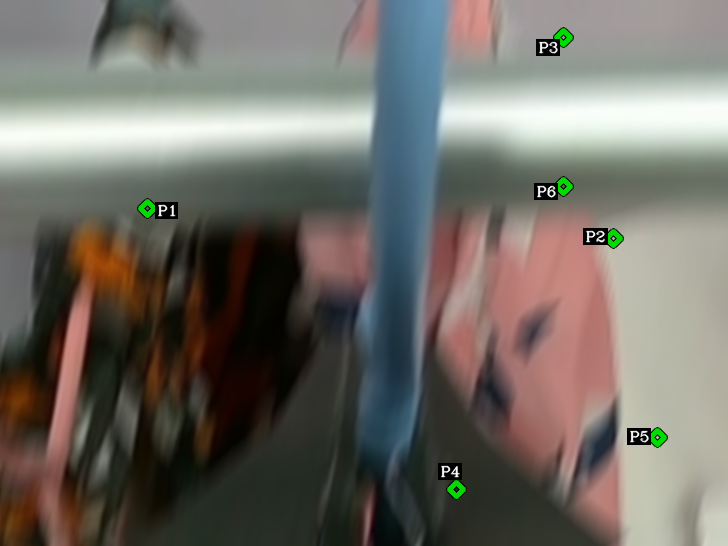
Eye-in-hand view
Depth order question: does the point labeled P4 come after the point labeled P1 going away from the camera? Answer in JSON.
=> {"value": false}
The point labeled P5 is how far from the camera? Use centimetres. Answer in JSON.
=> {"value_cm": 65.8}
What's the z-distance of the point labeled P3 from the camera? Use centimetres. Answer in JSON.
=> {"value_cm": 63.2}
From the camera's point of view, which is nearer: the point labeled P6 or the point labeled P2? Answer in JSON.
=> {"value": "point labeled P6"}
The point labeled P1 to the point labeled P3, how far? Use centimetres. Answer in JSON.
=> {"value_cm": 55.1}
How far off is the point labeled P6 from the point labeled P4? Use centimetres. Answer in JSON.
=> {"value_cm": 4.1}
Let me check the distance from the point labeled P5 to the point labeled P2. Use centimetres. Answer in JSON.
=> {"value_cm": 16.0}
